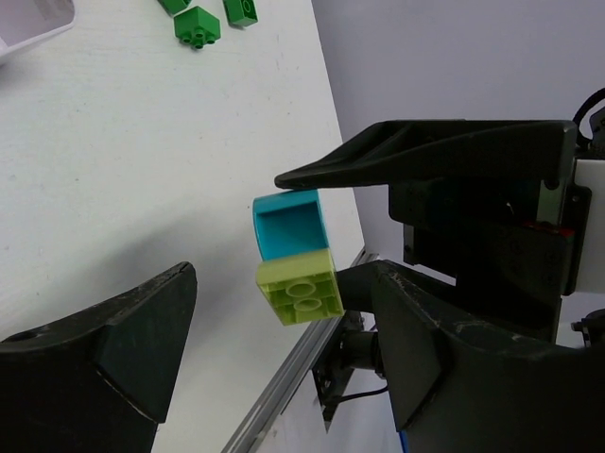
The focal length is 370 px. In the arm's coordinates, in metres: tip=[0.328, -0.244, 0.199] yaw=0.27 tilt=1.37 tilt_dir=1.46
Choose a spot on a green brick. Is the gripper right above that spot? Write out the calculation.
Green brick: at (299, 287)
Where the gripper would land: (35, 290)
Offset right in the image ≈ 0.020 m
Offset up in the image ≈ -0.004 m
Image right, in the arm's axes = (cos(yaw), sin(yaw)) = (cos(0.27), sin(0.27)) = (0.964, 0.267)
Image up, in the arm's axes = (-sin(yaw), cos(yaw)) = (-0.267, 0.964)
Move = offset right * image right + offset up * image up = 0.020 * (0.964, 0.267) + (-0.004) * (-0.267, 0.964) = (0.020, 0.001) m
Target = tip + move = (0.328, -0.244) + (0.020, 0.001) = (0.348, -0.243) m
Length of the move = sqrt(0.020^2 + 0.001^2) = 0.02002 m
Lined up (within 0.02 m)? 0.02002 >= 0.02, so no
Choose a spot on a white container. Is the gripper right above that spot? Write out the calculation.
White container: at (30, 23)
Where the gripper would land: (35, 290)
Offset right in the image ≈ -0.048 m
Offset up in the image ≈ 0.147 m
Image right, in the arm's axes = (cos(yaw), sin(yaw)) = (cos(0.27), sin(0.27)) = (0.964, 0.267)
Image up, in the arm's axes = (-sin(yaw), cos(yaw)) = (-0.267, 0.964)
Move = offset right * image right + offset up * image up = -0.048 * (0.964, 0.267) + 0.147 * (-0.267, 0.964) = (-0.086, 0.129) m
Target = tip + move = (0.328, -0.244) + (-0.086, 0.129) = (0.242, -0.115) m
Length of the move = sqrt((-0.086)^2 + 0.129^2) = 0.155 m
Lined up (within 0.02 m)? 0.155 >= 0.02, so no
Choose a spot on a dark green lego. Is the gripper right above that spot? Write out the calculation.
Dark green lego: at (196, 25)
Where the gripper would land: (35, 290)
Offset right in the image ≈ 0.078 m
Offset up in the image ≈ 0.253 m
Image right, in the arm's axes = (cos(yaw), sin(yaw)) = (cos(0.27), sin(0.27)) = (0.964, 0.267)
Image up, in the arm's axes = (-sin(yaw), cos(yaw)) = (-0.267, 0.964)
Move = offset right * image right + offset up * image up = 0.078 * (0.964, 0.267) + 0.253 * (-0.267, 0.964) = (0.008, 0.265) m
Target = tip + move = (0.328, -0.244) + (0.008, 0.265) = (0.336, 0.021) m
Length of the move = sqrt(0.008^2 + 0.265^2) = 0.265 m
Lined up (within 0.02 m)? 0.265 >= 0.02, so no
